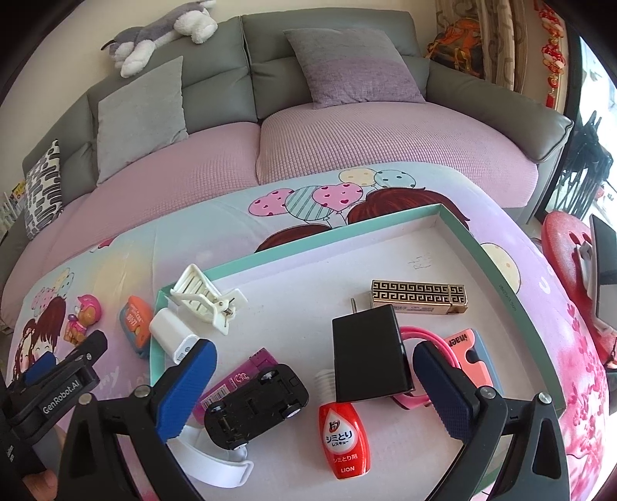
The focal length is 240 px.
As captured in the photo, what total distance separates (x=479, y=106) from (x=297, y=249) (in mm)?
882

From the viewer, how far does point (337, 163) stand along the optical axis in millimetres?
392

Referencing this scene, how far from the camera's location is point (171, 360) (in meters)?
0.171

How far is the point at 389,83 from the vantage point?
1.870ft

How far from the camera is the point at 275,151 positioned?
0.444 meters

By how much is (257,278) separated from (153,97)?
83.0cm

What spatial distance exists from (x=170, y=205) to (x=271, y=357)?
0.362 m

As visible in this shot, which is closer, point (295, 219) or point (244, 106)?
point (295, 219)

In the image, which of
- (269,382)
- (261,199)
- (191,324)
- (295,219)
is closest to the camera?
(269,382)

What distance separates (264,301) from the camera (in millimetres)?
202

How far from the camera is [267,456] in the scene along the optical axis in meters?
0.127

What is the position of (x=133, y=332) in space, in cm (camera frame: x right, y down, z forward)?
(-17.7, 6.0, 18.0)

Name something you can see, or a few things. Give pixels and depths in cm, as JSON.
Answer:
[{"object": "black adapter", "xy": [368, 352], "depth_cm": 12.1}, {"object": "white charger", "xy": [172, 335], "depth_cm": 14.6}, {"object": "upside-down black toy car", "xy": [257, 401], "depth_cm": 13.1}, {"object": "purple box", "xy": [239, 377], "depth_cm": 15.5}, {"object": "white clip", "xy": [204, 297], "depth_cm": 16.0}, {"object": "gold lighter", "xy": [418, 295], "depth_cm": 17.1}]

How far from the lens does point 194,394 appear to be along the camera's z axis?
81mm

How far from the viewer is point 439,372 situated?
0.080m

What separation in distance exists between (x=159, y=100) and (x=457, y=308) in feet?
3.119

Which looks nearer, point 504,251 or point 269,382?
point 269,382

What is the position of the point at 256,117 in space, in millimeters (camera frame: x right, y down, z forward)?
(-214, -584, 740)
